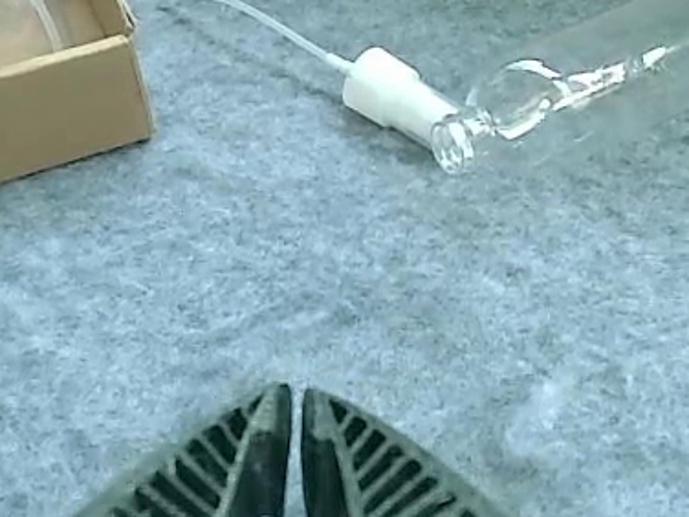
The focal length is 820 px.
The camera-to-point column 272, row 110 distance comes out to 295 millimeters.
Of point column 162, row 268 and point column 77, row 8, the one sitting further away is point column 77, row 8.
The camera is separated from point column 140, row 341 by 231 millimeters.
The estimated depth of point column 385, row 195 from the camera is 266 millimeters.
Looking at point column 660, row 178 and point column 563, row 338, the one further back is point column 660, row 178.
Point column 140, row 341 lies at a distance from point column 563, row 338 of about 117 millimeters.
